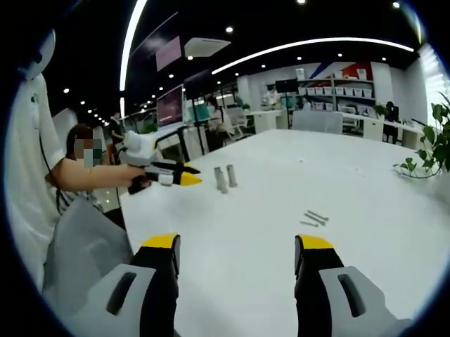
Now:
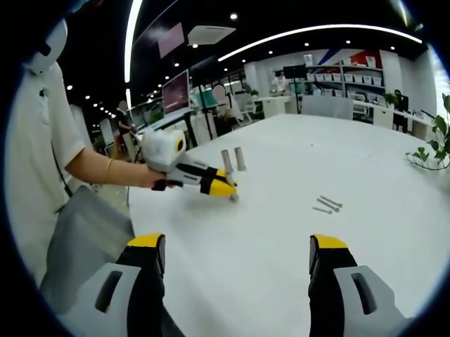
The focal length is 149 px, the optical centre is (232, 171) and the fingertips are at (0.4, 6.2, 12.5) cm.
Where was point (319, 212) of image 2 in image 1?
[306, 226]
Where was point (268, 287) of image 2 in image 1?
[258, 293]
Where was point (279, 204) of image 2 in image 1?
[268, 219]
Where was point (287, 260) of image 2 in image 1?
[276, 268]
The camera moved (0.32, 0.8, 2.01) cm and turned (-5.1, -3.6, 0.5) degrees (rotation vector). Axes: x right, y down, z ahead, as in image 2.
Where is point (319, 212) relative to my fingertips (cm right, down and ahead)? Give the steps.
In image 1: (306, 226)
Lens distortion: too large to triangulate
Depth ≈ 22.6 cm
Right of the camera ≈ 15.5 cm
Down from the camera ≈ 7.4 cm
From the fingertips = (right, down, depth) − fingertips = (15.5, 7.4, 22.6) − (0.4, 6.2, 12.5) = (15.1, 1.2, 10.1) cm
Would the fingertips close on that exact spot? no
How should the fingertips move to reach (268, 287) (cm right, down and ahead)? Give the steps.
In image 1: (258, 293)
Lens distortion: too large to triangulate
Depth ≈ 14.0 cm
Right of the camera ≈ 4.4 cm
Down from the camera ≈ 14.5 cm
From the fingertips = (right, down, depth) − fingertips = (4.4, 14.5, 14.0) − (0.4, 6.2, 12.5) = (4.0, 8.3, 1.5) cm
Would the fingertips close on that exact spot? no
